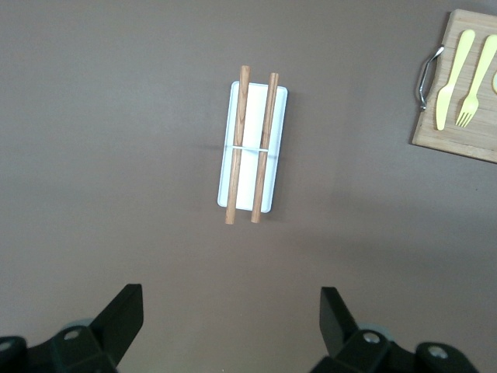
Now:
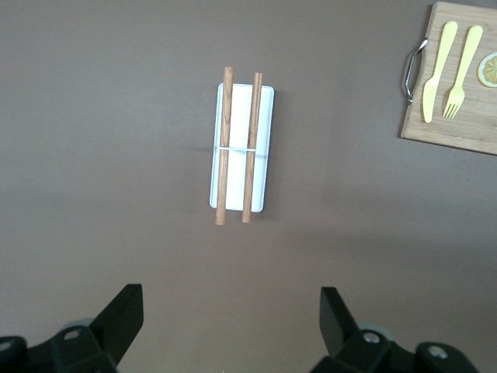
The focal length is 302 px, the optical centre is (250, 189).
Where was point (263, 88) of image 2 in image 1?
[278, 88]
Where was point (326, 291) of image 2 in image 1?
on the gripper
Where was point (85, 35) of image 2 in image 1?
[99, 27]
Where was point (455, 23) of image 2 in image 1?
[472, 32]
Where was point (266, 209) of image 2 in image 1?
[274, 210]
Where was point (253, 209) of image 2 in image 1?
[262, 209]
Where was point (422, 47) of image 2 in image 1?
[437, 54]
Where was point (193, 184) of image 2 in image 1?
[202, 182]
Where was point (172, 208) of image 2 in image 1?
[180, 205]
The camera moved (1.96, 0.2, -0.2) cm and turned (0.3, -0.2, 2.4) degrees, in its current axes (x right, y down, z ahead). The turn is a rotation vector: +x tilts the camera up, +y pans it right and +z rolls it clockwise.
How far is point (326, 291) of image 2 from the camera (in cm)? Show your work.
Match in image 1: it moves with the camera, so can't triangulate
Estimated depth: about 14.5 cm
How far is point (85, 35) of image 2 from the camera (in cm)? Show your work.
Match in image 1: (99, 27)
Lens distortion: small
Corrected for the turn = (99, 27) rotated by (-0.3, 0.2, -2.4) degrees = (94, 36)
Disparity in x = 94 - 85 = 9 px, too small to triangulate
Estimated depth: about 57.2 cm
